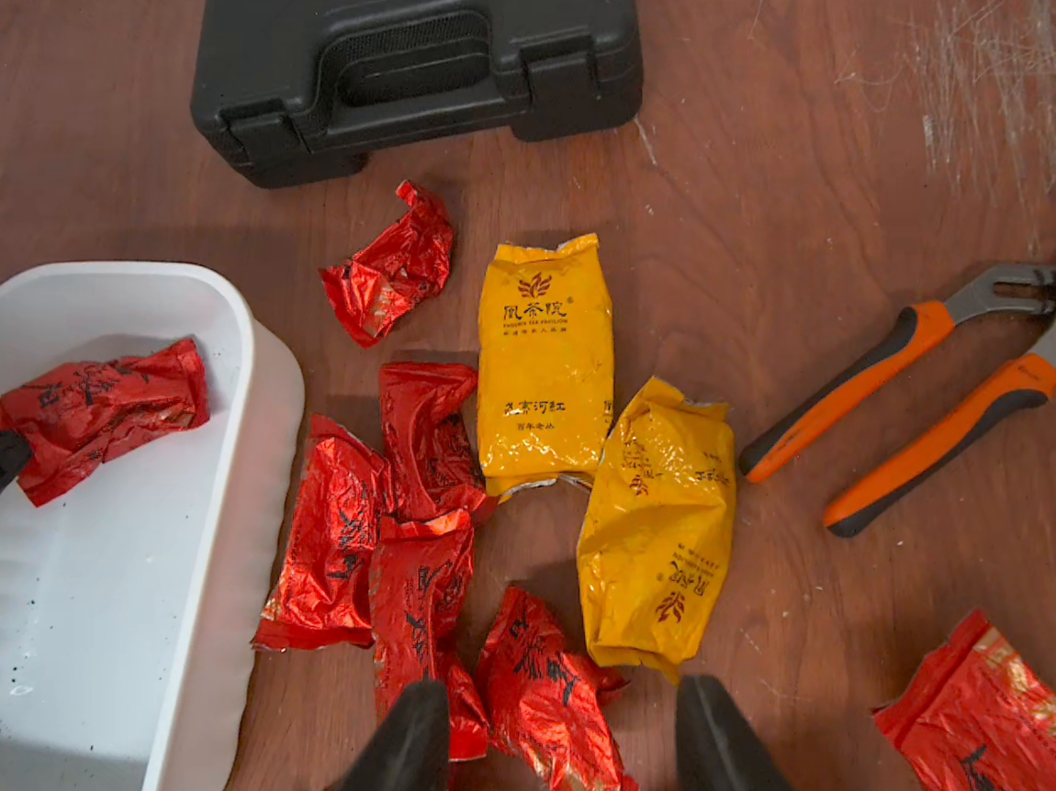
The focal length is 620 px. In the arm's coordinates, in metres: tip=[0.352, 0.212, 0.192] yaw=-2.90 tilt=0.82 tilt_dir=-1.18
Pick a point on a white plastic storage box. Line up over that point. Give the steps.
White plastic storage box: pixel (49, 635)
Going straight down, the gripper lands at: (629, 655)
Gap right in the image ≈ -0.290 m
Gap up in the image ≈ -0.002 m
Image right, in the arm's axes = (cos(yaw), sin(yaw)) = (cos(-2.90), sin(-2.90)) = (-0.971, -0.239)
Image up, in the arm's axes = (-sin(yaw), cos(yaw)) = (0.239, -0.971)
Move = gap right * image right + gap up * image up = -0.290 * (-0.971, -0.239) + (-0.002) * (0.239, -0.971) = (0.281, 0.071) m
Goal = tip + move = (0.352, 0.212) + (0.281, 0.071) = (0.633, 0.283) m
Length of the move = sqrt(0.281^2 + 0.071^2) = 0.290 m
Lined up before the move (within 0.02 m)? 0.290 >= 0.02, so no
